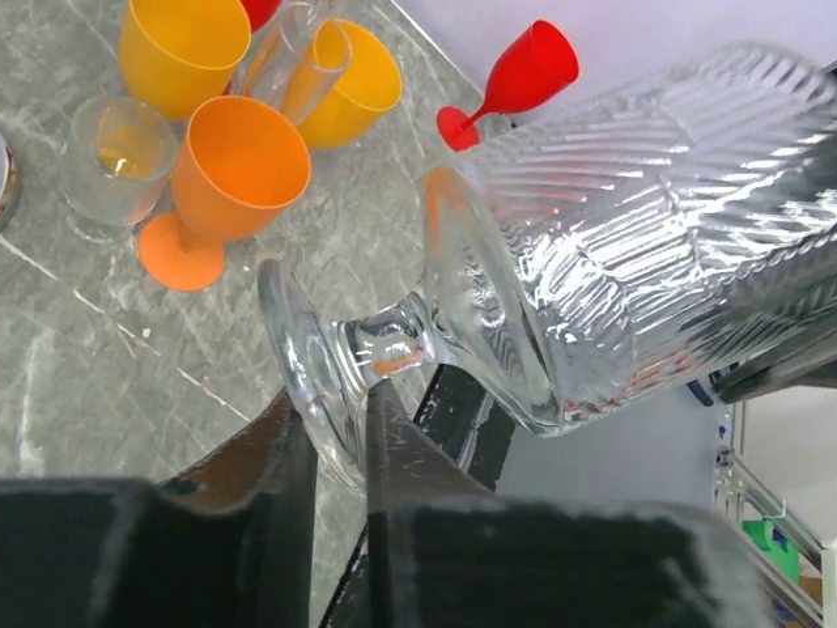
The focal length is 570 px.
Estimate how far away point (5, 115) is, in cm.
45.0
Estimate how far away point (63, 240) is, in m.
0.446
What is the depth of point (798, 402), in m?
0.927
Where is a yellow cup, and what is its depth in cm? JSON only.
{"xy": [186, 35], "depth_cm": 42.5}
